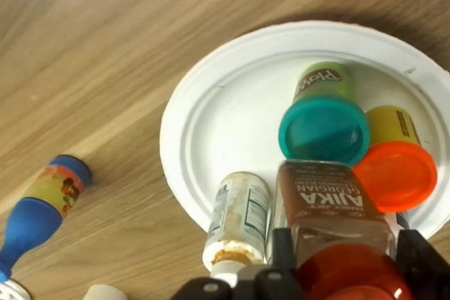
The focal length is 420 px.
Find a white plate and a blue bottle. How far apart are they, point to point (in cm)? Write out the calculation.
White plate: at (234, 93), depth ≈ 27.9 cm
Blue bottle: at (40, 210), depth ≈ 30.0 cm
Gap across the image ≈ 16.0 cm
Depth gap = 30.0 - 27.9 = 2.1 cm
Total distance = sqrt(gap across the image^2 + depth gap^2) = sqrt(16.0^2 + 2.1^2) = 16.1 cm
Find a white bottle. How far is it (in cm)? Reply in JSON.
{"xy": [234, 251], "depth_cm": 27.6}
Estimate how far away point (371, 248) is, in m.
0.153
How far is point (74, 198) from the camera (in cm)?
33.1
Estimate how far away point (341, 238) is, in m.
0.162
